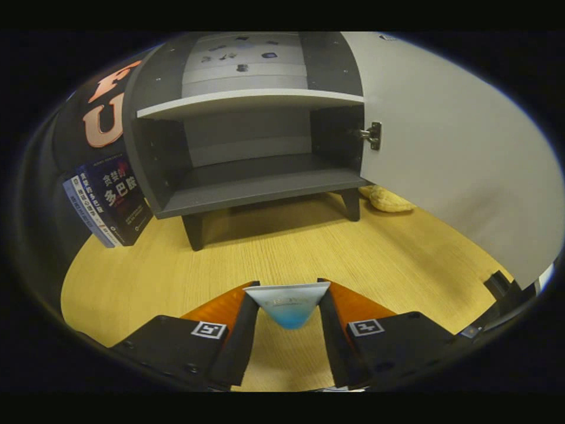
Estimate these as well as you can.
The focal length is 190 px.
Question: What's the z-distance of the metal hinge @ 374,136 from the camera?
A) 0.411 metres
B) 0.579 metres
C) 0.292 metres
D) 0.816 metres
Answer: C

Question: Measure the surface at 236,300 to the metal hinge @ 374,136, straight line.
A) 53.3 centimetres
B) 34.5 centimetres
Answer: B

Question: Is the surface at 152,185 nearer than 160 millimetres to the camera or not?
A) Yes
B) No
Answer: B

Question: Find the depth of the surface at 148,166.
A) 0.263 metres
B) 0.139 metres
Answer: A

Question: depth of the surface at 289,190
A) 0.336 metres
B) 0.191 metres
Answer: A

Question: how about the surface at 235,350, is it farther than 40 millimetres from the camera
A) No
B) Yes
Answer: B

